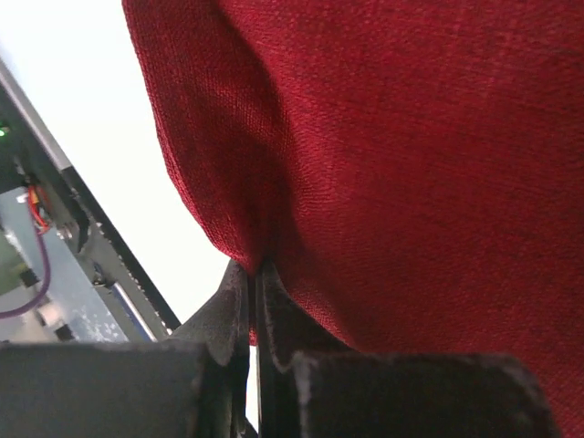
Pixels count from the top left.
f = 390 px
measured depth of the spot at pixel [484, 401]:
3.2 cm
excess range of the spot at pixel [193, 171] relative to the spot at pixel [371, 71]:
3.1 cm
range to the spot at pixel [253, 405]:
7.2 cm
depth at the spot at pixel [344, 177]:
10.3 cm
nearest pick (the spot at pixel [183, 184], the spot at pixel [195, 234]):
the spot at pixel [183, 184]
